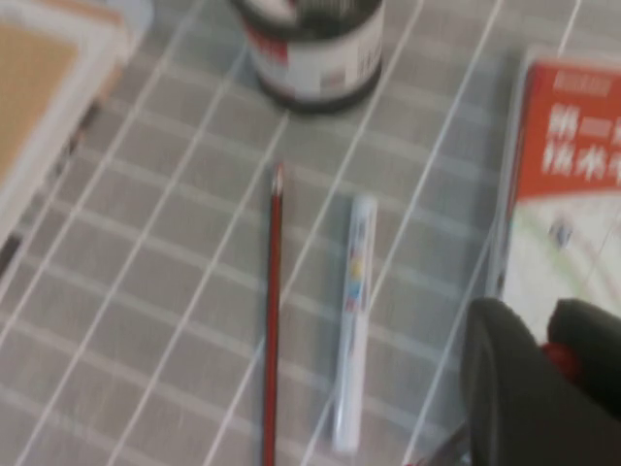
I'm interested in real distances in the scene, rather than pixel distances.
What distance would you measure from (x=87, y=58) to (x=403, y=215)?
0.225 metres

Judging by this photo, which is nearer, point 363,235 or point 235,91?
point 363,235

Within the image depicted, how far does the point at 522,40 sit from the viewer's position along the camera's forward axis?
0.381 metres

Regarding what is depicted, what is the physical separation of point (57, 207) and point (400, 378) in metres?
0.234

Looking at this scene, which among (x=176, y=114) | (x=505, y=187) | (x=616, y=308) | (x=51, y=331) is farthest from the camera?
(x=176, y=114)

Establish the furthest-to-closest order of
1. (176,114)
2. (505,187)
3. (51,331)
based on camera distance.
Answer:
1. (176,114)
2. (51,331)
3. (505,187)

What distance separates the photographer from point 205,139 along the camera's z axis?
1.240 feet

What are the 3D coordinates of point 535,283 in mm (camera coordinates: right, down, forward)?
(116, 22, 295)

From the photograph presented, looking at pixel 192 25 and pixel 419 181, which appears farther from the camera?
pixel 192 25

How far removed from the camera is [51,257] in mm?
361

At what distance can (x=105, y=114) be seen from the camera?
0.391 m

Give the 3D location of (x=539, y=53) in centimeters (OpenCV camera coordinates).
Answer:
(15.0, -11.8, 37.5)

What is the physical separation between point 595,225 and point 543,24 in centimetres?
15.5

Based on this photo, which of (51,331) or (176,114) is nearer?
(51,331)

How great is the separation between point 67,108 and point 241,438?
0.752 ft

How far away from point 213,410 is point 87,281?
11.0 cm

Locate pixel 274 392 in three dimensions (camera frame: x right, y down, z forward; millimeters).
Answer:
(-16, 84, 320)

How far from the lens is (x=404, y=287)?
1.101 ft

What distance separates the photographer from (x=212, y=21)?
0.408 metres

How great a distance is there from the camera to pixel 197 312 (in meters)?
0.342

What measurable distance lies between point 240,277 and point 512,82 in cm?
21.0

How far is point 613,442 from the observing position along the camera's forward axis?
72 millimetres

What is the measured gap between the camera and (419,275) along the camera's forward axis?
33.7 cm
